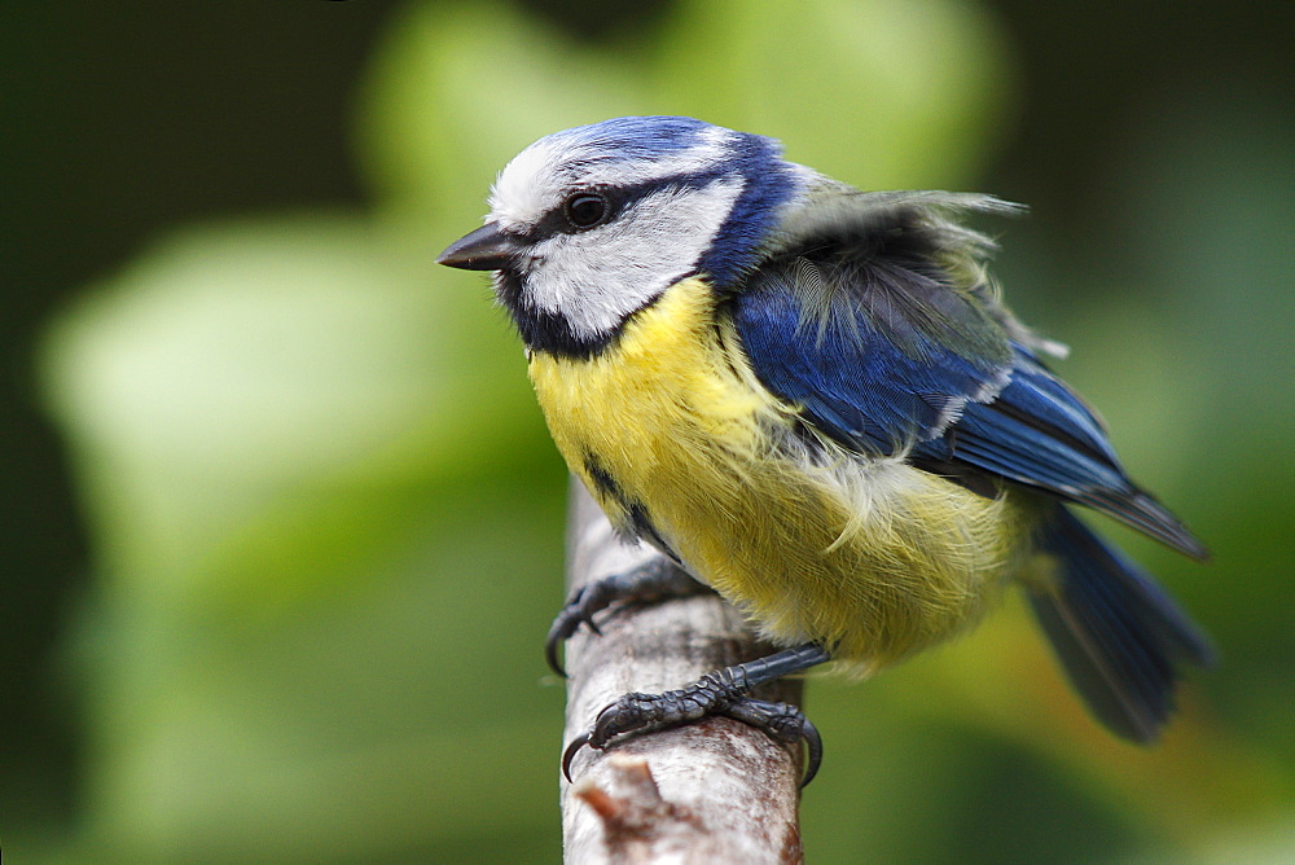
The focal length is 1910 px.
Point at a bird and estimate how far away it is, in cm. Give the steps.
Position in the image: (813, 420)
Edges: (503, 174), (1170, 698)
Apparent size = sqrt((1170 - 503)^2 + (698 - 174)^2) = 848 px
Physical size ≈ 9.3 cm
Distance = focal length * physical size / apparent size = 1910 * 9.3 / 848 = 20.9 cm
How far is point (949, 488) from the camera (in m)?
0.211
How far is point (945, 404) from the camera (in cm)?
21.0
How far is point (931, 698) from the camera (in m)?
0.257
